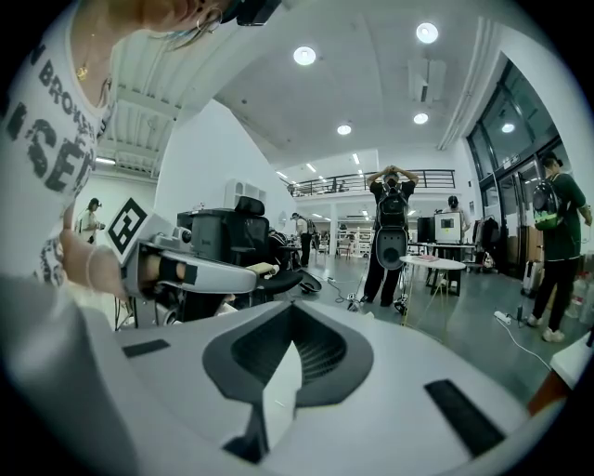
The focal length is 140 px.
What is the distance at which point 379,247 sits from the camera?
4.640 ft

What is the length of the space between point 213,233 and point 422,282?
3.403 meters

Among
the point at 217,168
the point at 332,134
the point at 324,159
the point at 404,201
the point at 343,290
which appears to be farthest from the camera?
the point at 324,159

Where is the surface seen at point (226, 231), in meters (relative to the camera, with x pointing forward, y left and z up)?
(1.261, 0.673, 0.027)

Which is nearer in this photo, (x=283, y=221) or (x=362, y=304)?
(x=362, y=304)

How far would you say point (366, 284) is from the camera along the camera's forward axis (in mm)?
1607

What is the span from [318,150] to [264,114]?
9.966 ft

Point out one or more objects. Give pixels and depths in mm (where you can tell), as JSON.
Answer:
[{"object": "round table", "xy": [432, 265]}, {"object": "office chair", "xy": [271, 284], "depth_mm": 997}, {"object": "backpack rig", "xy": [389, 223], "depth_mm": 1382}]

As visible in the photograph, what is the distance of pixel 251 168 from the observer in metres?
3.162

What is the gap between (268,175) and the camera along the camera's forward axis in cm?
375.6

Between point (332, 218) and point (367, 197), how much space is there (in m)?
1.645

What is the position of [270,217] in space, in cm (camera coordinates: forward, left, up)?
(380.5, 72.4, 46.6)

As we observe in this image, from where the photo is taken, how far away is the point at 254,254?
1342mm

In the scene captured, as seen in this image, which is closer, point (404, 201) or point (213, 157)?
point (404, 201)

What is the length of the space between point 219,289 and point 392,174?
2.005 m

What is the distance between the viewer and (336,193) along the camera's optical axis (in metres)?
5.707

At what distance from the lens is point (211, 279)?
11.7cm

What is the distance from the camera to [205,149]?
2.031 metres
